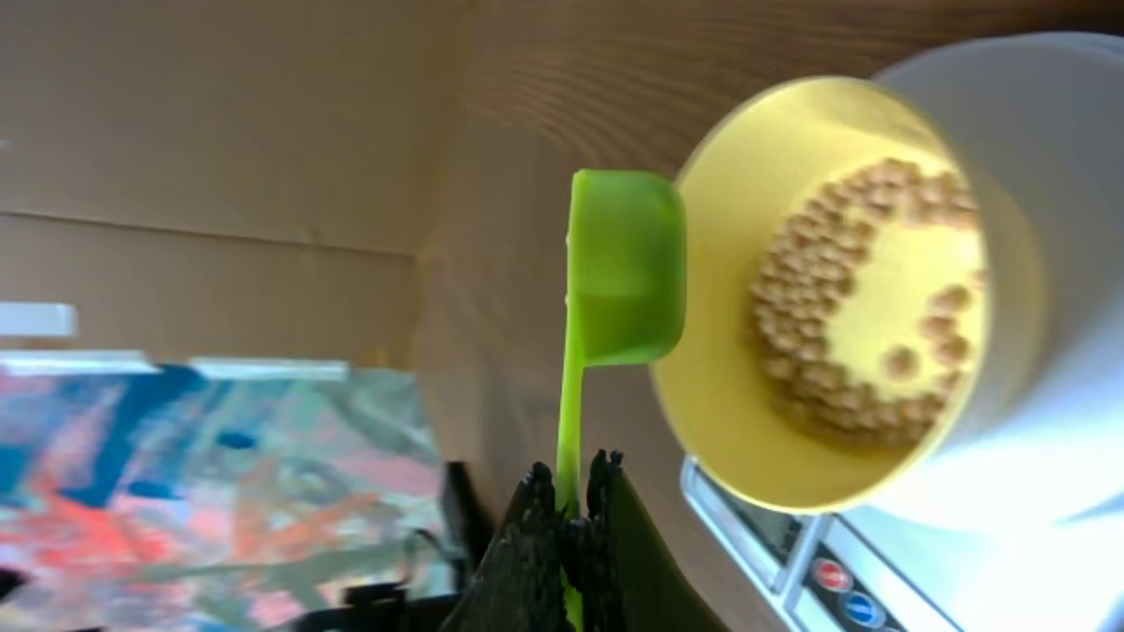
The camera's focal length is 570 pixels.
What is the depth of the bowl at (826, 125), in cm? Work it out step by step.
Actual span ≈ 11.3 cm
Edges: (685, 444), (970, 159)
Apparent span = √((970 − 685)² + (444 − 159)²) = 403 px
Distance = focal length × actual span / apparent span = 570 × 11.3 / 403 = 16.0 cm
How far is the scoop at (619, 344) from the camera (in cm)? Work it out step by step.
Actual span ≈ 2.1 cm
Edges: (566, 342), (671, 347)
Apparent span = √((671 − 566)² + (347 − 342)²) = 105 px
Distance = focal length × actual span / apparent span = 570 × 2.1 / 105 = 11.4 cm
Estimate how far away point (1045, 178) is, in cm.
13.8
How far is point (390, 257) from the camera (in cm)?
92.1
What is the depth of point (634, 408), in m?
0.361
